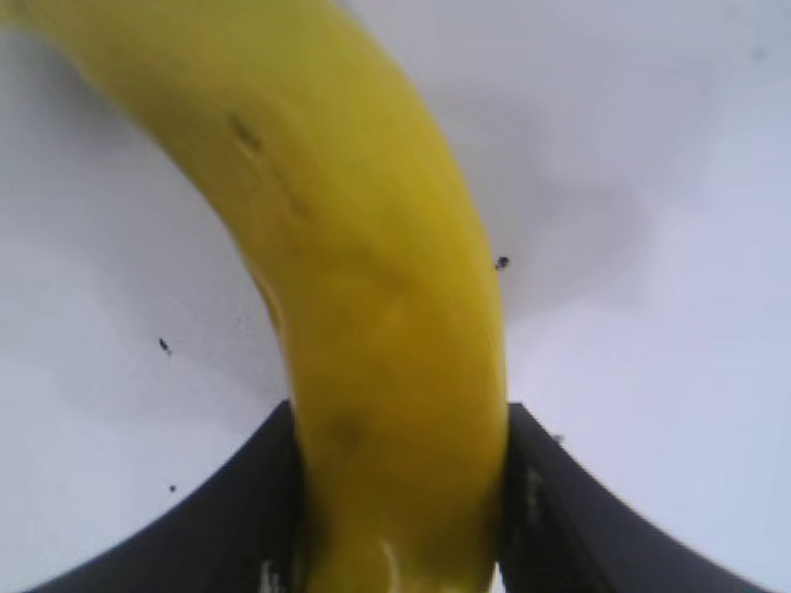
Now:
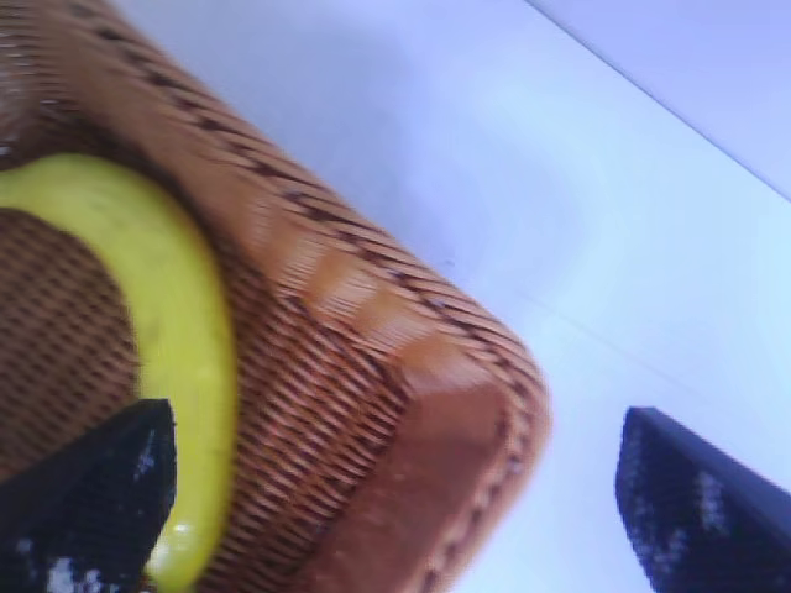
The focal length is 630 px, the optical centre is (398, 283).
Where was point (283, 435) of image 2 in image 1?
out of view
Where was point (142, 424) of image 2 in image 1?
on the gripper
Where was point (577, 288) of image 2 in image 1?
out of view
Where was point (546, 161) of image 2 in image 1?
out of view
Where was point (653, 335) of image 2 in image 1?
out of view
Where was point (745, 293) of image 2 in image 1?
out of view
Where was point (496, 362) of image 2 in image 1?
out of view
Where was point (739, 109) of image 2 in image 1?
out of view
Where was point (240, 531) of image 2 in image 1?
out of view
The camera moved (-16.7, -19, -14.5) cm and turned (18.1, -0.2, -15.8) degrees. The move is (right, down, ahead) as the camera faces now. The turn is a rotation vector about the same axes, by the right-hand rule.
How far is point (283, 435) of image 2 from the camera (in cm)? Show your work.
In image 1: out of view, so can't triangulate
Estimated depth ≈ 26.7 cm
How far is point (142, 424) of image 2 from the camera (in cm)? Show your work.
In image 1: it moves with the camera, so can't triangulate
Estimated depth ≈ 10.5 cm
